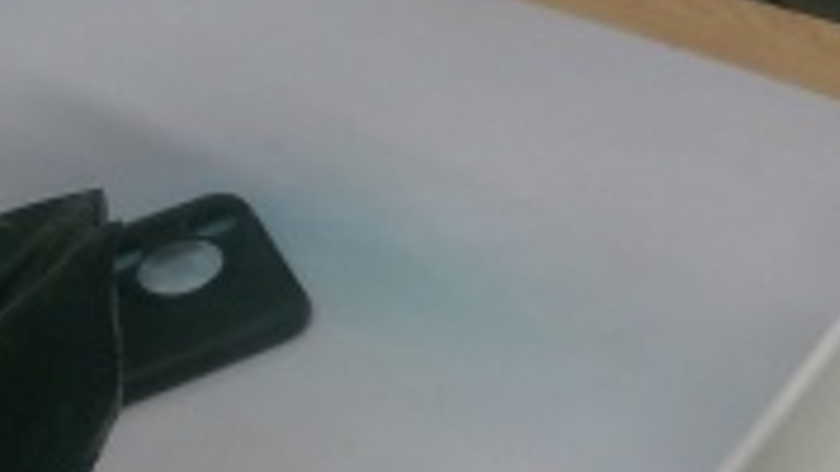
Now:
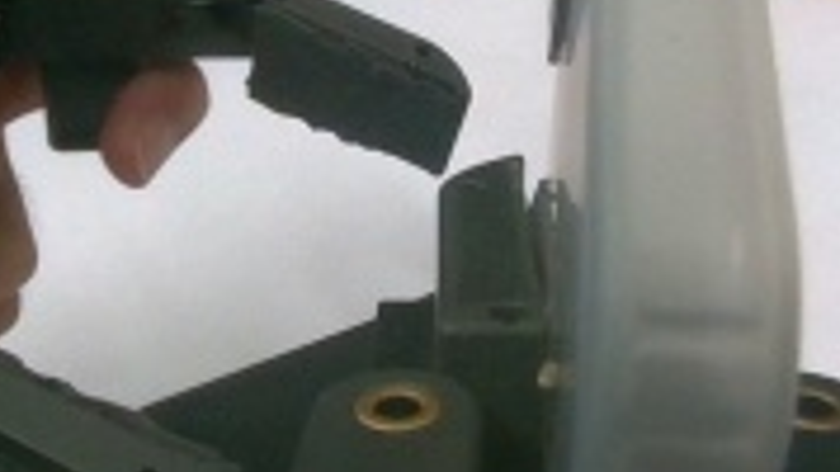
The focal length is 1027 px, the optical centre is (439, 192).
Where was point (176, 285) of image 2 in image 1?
out of view
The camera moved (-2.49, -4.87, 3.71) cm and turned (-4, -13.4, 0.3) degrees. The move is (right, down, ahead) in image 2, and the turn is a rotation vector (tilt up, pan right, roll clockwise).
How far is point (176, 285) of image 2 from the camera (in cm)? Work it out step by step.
Match in image 1: out of view, so can't triangulate
Depth by eye ≈ 40.4 cm
